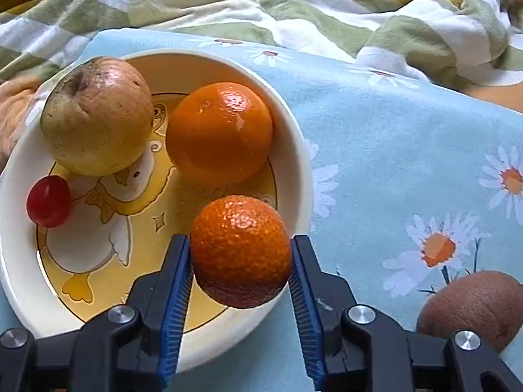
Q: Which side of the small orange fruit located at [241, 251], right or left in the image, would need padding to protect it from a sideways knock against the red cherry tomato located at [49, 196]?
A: left
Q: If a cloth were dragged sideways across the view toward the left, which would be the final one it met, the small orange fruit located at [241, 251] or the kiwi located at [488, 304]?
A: the small orange fruit
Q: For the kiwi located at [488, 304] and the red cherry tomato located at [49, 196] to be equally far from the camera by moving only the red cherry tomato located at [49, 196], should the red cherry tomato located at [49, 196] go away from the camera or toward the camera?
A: toward the camera
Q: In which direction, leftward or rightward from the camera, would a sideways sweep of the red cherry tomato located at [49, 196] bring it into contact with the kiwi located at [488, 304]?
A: rightward
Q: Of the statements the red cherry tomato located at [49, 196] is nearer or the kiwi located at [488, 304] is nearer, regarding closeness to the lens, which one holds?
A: the kiwi is nearer
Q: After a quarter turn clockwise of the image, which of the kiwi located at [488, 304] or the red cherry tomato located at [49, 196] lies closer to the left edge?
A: the kiwi
